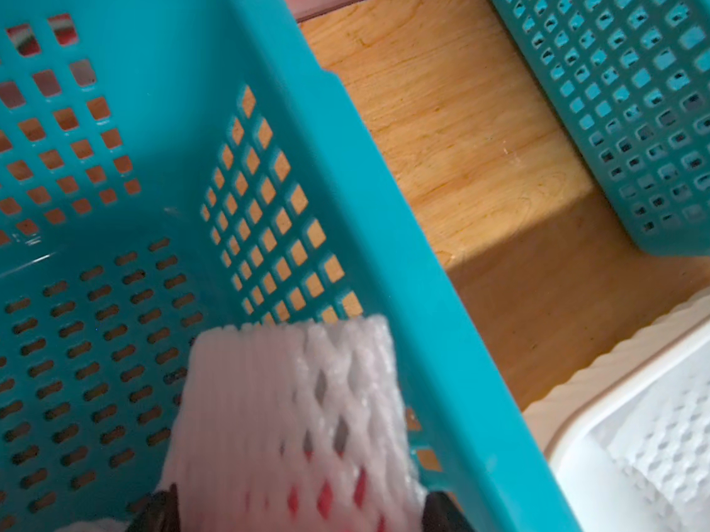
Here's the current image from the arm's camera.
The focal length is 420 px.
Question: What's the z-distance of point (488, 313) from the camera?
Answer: 9.1 in

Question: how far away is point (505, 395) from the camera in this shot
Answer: 4.1 in

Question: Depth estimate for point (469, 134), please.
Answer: 10.2 in

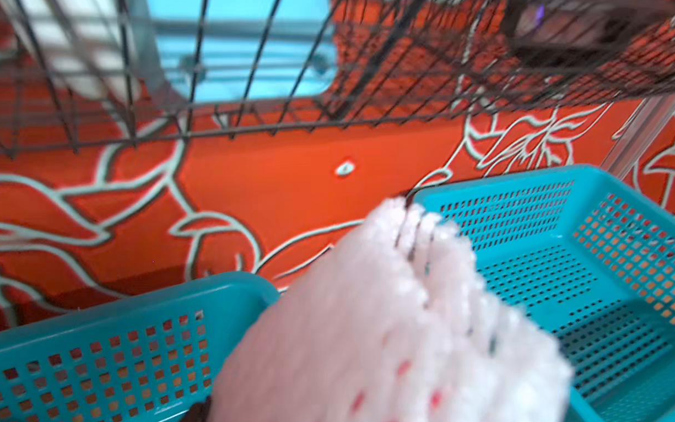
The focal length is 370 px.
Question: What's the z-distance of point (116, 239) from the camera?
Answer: 11.2 in

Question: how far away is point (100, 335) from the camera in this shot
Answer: 9.2 in

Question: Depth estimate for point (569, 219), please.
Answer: 22.2 in

